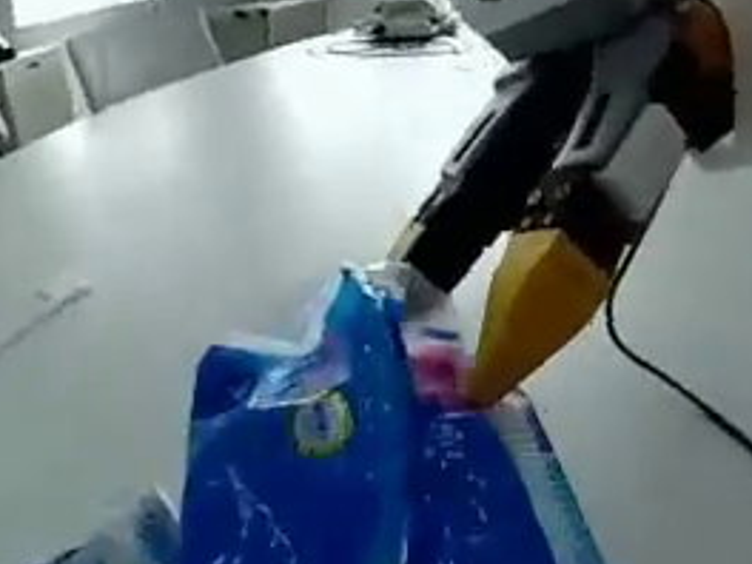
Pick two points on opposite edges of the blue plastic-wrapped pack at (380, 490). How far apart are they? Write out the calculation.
Physical size ≈ 10.0 cm
Endpoints: (184, 500), (565, 481)
Apparent size = √((565 − 184)² + (500 − 481)²) = 381 px
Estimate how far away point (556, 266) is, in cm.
15.3
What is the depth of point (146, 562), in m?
0.261
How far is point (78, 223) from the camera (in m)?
0.600
